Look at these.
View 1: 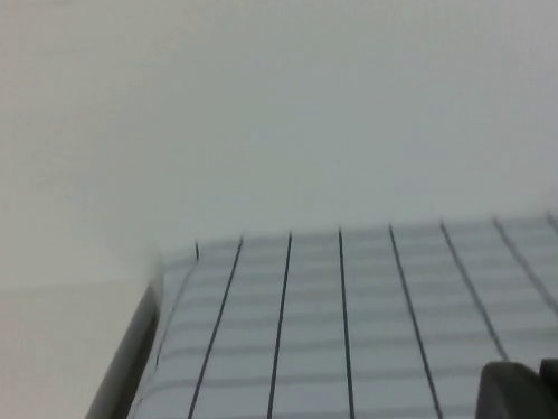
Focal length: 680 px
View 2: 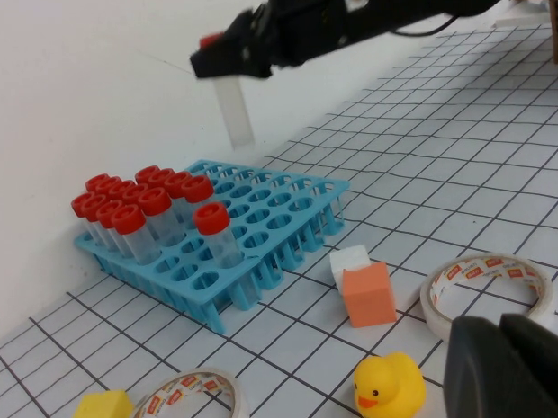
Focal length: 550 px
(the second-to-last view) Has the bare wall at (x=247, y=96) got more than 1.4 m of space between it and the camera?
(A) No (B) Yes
(A) No
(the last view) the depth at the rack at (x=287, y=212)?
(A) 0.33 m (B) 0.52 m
(B) 0.52 m
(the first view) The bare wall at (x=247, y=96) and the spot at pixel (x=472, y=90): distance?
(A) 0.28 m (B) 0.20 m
(B) 0.20 m
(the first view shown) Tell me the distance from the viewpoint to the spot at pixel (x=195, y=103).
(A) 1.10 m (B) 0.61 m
(B) 0.61 m
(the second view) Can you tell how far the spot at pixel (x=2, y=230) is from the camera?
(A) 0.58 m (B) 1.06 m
(A) 0.58 m
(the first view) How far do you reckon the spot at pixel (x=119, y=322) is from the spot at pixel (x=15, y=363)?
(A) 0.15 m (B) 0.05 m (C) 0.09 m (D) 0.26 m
(C) 0.09 m
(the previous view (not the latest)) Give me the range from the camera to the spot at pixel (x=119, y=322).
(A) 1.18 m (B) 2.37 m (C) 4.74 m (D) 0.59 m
(D) 0.59 m
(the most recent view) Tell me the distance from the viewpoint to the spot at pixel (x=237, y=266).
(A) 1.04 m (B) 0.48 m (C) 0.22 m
(B) 0.48 m
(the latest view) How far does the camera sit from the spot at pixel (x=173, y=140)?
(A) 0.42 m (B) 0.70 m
(B) 0.70 m
